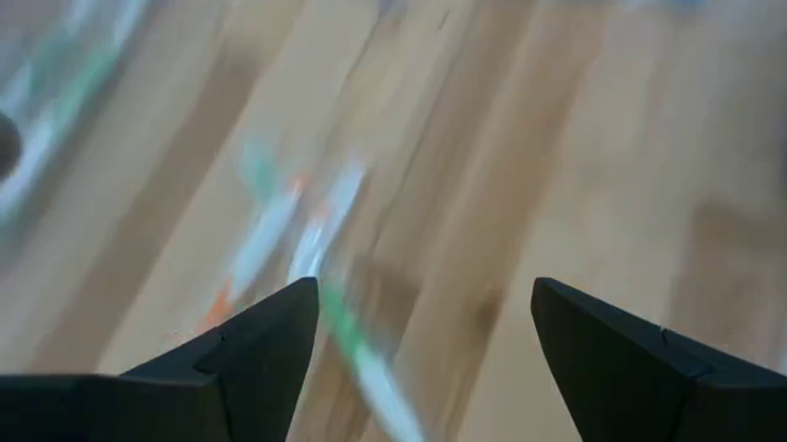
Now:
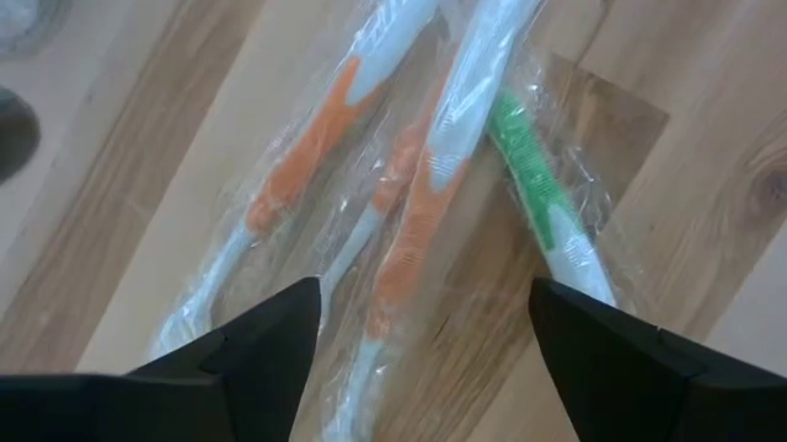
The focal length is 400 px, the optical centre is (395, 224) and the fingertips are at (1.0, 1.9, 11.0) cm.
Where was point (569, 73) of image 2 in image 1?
[365, 264]
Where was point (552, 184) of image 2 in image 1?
[357, 333]
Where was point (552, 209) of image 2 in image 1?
[358, 349]
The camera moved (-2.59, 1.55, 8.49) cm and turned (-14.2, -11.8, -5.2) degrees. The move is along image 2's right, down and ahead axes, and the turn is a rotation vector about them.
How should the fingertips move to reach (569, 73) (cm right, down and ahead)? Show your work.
In image 1: (365, 264)
Lens distortion: small
Without the rotation = (365, 264) rotated by (14.2, 11.8, 5.2) degrees = (449, 165)
Shift in x = 449 - 569 = -120 px
Pixels from centre = 449 - 395 = 54 px
Depth = (focal length × move right - pixels from centre × move ahead) / shift = (400 × (-2.59) - 54 × 8.49) / (-120) = (-1036 - 458.46) / (-120) = -1494.46 / (-120) = 12.5 cm
Right of the camera = (x - centre x) × depth / focal length = (569 - 395) × 12.5 / 400 = 5.4 cm
Down from the camera = (y - centre y) × depth / focal length = (73 - 224) × 12.5 / 400 = -4.7 cm
Offset = (right, down, depth) - fingertips = (5.4, -4.7, 12.5) - (1.0, 1.9, 11.0) = (4.4, -6.6, 1.5) cm
Is that point where the fingertips would close? no
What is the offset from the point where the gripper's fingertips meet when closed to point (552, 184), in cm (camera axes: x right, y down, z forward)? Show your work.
In image 1: (357, 333)
Lens distortion: small
Without the rotation = (357, 333) rotated by (14.2, 11.8, 5.2) degrees = (435, 231)
Shift in x = 435 - 552 = -117 px
Pixels from centre = 435 - 395 = 40 px
Depth = (focal length × move right - pixels from centre × move ahead) / shift = (400 × (-2.59) - 40 × 8.49) / (-117) = (-1036 - 339.6) / (-117) = -1375.6 / (-117) = 11.8 cm
Right of the camera = (x - centre x) × depth / focal length = (552 - 395) × 11.8 / 400 = 4.6 cm
Down from the camera = (y - centre y) × depth / focal length = (184 - 224) × 11.8 / 400 = -1.2 cm
Offset = (right, down, depth) - fingertips = (4.6, -1.2, 11.8) - (1.0, 1.9, 11.0) = (3.6, -3.1, 0.8) cm
Is that point where the fingertips would close? no
